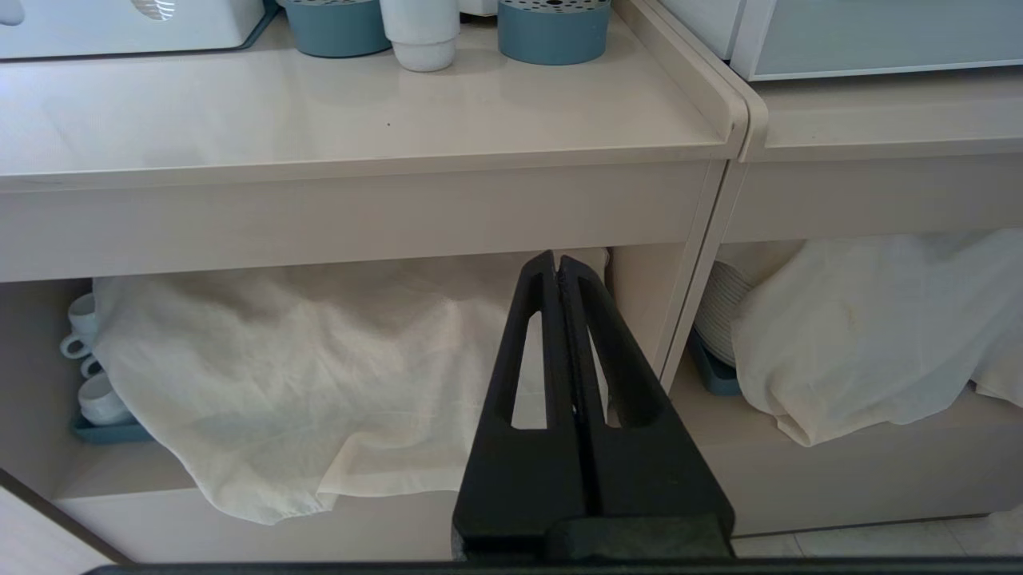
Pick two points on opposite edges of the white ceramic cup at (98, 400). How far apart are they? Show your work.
True size ≈ 7.0 cm
Opposite edges: (86, 381), (113, 424)
Size in the image = √((113 − 86)² + (424 − 381)²) = 51 px
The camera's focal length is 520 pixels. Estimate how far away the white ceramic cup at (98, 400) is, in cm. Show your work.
Distance = focal length × true size / size in the image = 520 × 7.0 / 51 = 71.4 cm
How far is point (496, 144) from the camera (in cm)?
40.8
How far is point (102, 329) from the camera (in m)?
0.696
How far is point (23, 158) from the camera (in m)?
0.392
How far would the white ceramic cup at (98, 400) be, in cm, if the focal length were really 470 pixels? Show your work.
Distance = focal length × true size / size in the image = 470 × 7.0 / 51 = 64.5 cm
